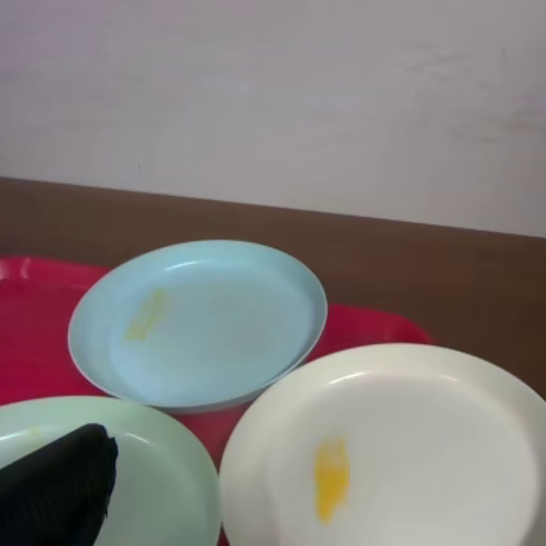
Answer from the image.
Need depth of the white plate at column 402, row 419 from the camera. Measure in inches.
I'd say 11.9 inches.
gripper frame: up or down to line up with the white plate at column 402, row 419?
Move down.
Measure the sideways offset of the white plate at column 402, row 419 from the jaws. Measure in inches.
Probably 1.3 inches right.
